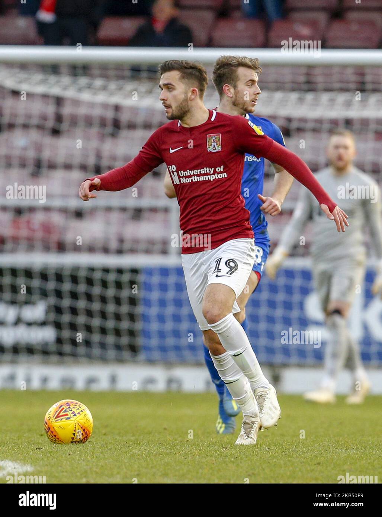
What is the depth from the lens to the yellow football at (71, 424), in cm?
454.7
